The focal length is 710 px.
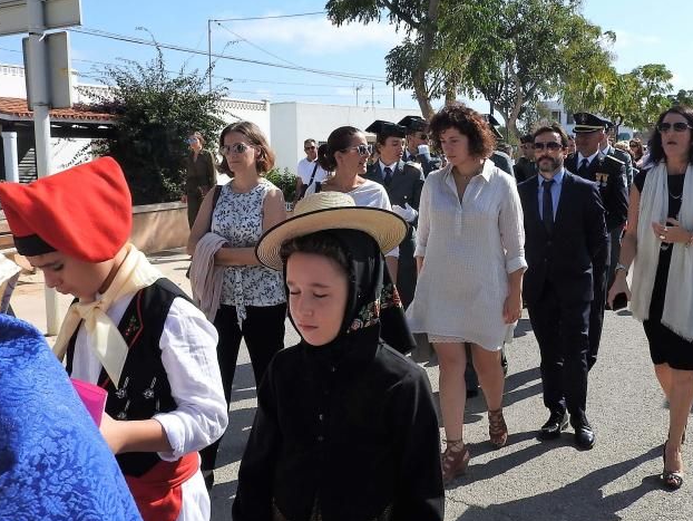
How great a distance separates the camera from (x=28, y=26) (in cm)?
572

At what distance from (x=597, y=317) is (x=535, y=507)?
1.93m

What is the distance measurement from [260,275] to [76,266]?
1.92m

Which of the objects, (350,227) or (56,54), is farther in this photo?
(56,54)

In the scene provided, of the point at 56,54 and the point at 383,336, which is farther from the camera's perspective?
the point at 56,54

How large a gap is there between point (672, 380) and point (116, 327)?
10.1ft

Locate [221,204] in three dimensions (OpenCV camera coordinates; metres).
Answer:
(-0.67, -0.30, 3.90)

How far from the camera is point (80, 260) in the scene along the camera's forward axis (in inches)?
73.8

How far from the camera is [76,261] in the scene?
189cm

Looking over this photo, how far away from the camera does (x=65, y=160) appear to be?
23.4m

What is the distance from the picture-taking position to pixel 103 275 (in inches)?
76.0

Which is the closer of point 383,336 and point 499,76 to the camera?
point 383,336

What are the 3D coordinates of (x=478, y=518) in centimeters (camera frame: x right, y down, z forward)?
(66, 128, 353)

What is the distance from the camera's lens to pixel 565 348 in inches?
170

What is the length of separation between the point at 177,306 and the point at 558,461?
2945 mm

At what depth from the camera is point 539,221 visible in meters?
4.42

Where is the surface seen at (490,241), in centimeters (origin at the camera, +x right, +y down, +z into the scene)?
(81, -11, 388)

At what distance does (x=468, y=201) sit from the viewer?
3.86 metres

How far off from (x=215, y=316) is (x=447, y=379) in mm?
1308

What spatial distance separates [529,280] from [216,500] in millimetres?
2234

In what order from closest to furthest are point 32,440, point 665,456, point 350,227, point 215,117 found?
point 32,440 → point 350,227 → point 665,456 → point 215,117

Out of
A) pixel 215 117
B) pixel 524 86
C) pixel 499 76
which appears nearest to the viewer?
pixel 215 117

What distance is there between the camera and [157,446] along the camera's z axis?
1798 mm
